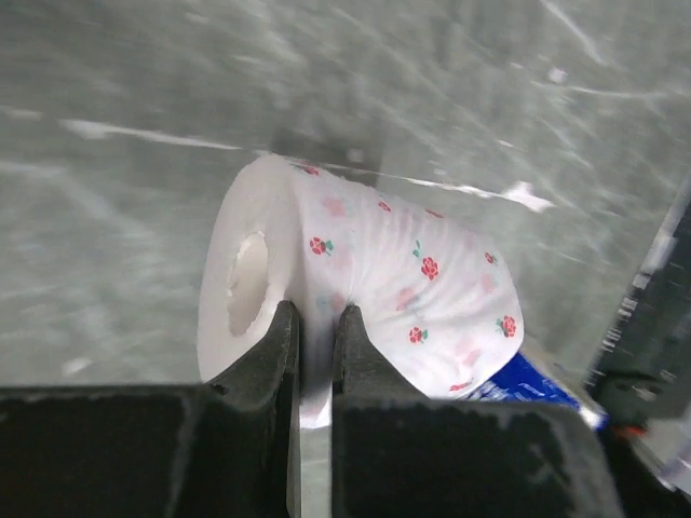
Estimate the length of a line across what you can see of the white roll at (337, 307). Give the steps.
Physical span ≈ 14.8 cm
Opposite edges: (207, 258), (499, 368)
Span in pixels = √((499 − 207)² + (368 − 258)²) = 312 px
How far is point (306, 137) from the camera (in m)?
0.27
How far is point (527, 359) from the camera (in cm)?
25.9
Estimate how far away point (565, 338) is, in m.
0.37
